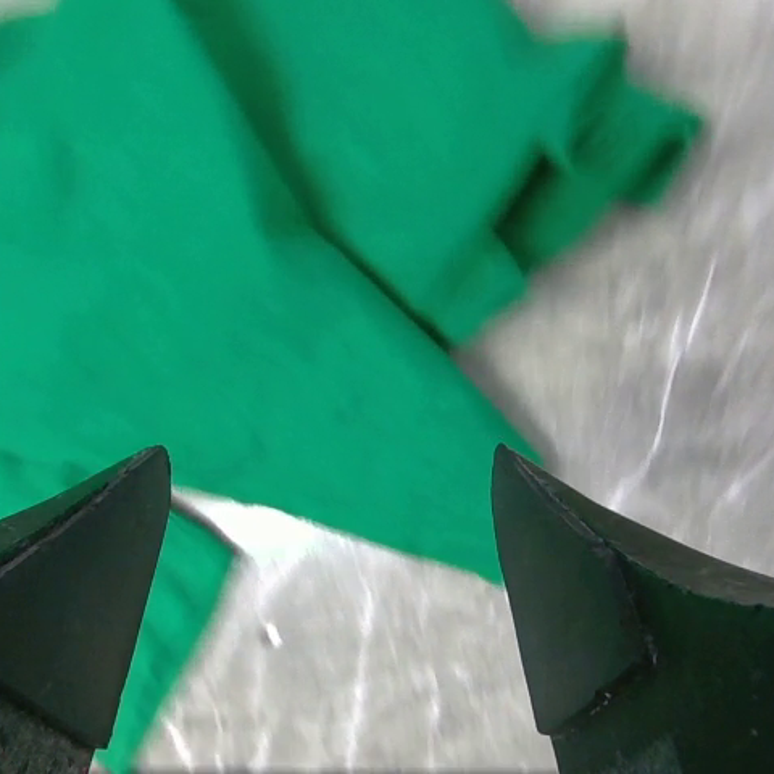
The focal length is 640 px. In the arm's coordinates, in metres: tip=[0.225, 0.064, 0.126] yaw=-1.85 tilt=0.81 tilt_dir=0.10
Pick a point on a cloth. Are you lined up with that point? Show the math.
Cloth: pixel (205, 229)
Spot straight below the gripper: (438, 395)
Gap right in the picture ≈ -0.098 m
Gap up in the picture ≈ 0.066 m
Picture right, in the arm's axes = (cos(yaw), sin(yaw)) = (cos(-1.85), sin(-1.85)) = (-0.276, -0.961)
Picture up, in the arm's axes = (-sin(yaw), cos(yaw)) = (0.961, -0.276)
Move = gap right · picture right + gap up · picture up = -0.098 · (-0.276, -0.961) + 0.066 · (0.961, -0.276) = (0.090, 0.076) m
New position = tip + move = (0.225, 0.064) + (0.090, 0.076) = (0.315, 0.140) m
Length of the move = √(0.090² + 0.076²) = 0.118 m
Lined up (within 0.02 m)? 0.118 ≥ 0.02, so no
